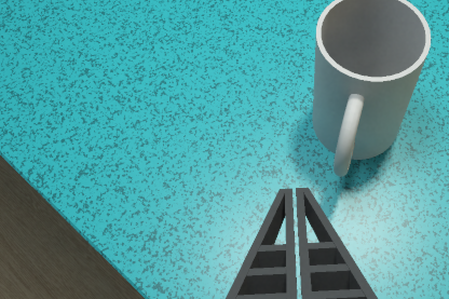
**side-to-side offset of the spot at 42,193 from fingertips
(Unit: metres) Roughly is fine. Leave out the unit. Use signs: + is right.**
-0.19

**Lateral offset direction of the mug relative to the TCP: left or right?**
right

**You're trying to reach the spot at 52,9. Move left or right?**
left

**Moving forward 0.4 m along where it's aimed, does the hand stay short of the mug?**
No.

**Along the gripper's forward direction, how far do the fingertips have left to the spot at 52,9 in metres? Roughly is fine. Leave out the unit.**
0.36

